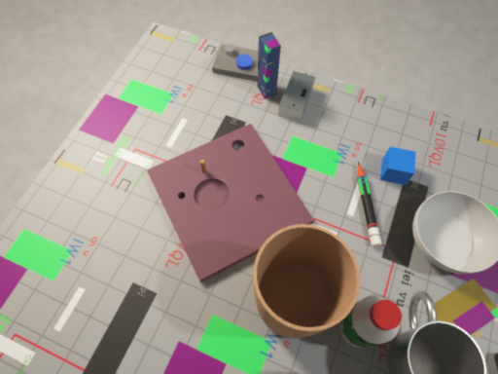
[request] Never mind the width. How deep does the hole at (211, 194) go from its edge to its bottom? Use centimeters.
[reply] 0.7
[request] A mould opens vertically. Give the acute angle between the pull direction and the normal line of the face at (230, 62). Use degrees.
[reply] 0
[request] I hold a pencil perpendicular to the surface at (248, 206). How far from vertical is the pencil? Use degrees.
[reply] 0
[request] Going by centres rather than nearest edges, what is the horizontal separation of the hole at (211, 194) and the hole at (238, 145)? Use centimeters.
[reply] 9.5
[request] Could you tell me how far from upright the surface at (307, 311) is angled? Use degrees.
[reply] 90
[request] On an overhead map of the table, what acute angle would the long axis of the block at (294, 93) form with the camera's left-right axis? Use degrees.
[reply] 70
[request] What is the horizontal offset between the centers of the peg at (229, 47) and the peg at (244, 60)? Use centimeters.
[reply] 3.8
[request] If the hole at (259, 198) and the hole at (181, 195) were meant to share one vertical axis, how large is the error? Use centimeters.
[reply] 11.7
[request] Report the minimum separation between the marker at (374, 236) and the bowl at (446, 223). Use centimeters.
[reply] 4.4
